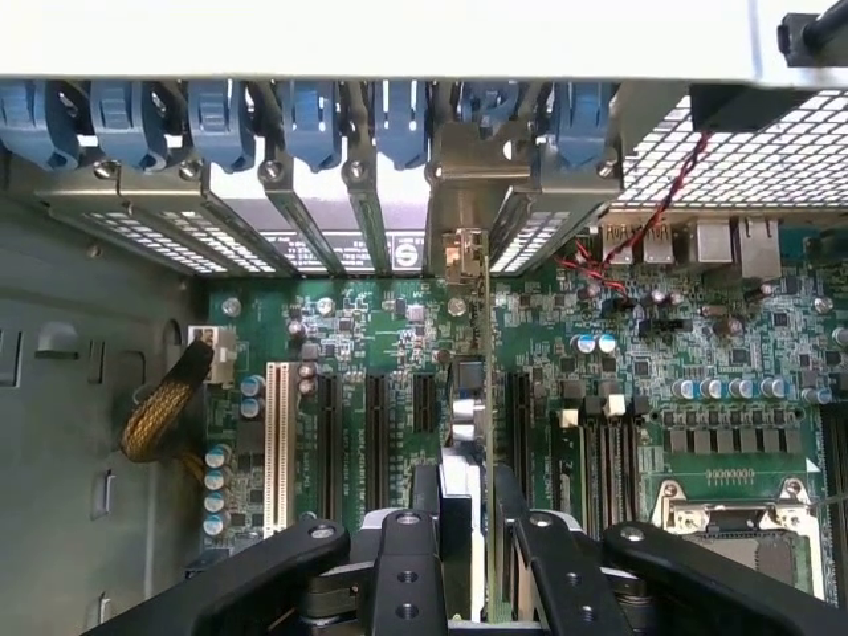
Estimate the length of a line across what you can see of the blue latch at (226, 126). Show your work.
Actual size: about 1.2 cm
Endpoints: (190, 126), (249, 126)
Size in pixels = 249 - 190 = 59 px
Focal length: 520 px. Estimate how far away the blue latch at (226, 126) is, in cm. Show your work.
Depth = focal length * actual size / size in pixels = 520 * 1.2 / 59 = 10.6 cm
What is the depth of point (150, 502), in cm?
19.4
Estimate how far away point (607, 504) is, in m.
0.225
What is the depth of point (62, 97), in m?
0.116
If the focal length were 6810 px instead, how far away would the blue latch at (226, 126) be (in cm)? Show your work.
Depth = focal length * actual size / size in pixels = 6810 * 1.2 / 59 = 138.5 cm
